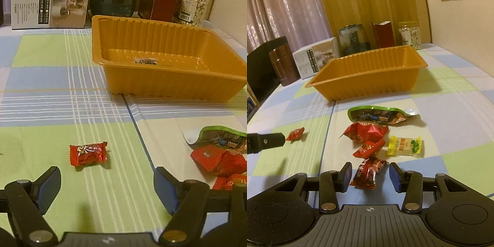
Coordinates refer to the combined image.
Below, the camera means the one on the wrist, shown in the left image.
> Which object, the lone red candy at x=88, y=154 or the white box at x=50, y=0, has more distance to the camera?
I think the white box.
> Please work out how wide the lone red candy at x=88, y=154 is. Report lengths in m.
That'd be about 0.021m.
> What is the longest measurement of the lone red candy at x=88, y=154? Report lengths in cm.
I make the lone red candy at x=88, y=154 about 3.8cm.
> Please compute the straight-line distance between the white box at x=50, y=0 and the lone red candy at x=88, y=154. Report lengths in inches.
Looks like 15.6in.
